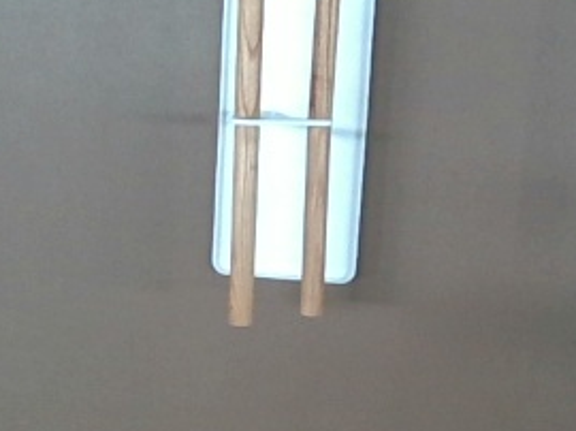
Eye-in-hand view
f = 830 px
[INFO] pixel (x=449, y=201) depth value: 0.594 m
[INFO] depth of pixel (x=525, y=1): 0.568 m
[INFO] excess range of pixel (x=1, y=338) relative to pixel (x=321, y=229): 0.137 m
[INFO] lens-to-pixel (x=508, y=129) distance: 0.582 m
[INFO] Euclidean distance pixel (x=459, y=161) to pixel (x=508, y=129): 0.041 m
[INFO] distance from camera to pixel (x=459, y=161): 0.589 m
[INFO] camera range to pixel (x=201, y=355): 0.629 m
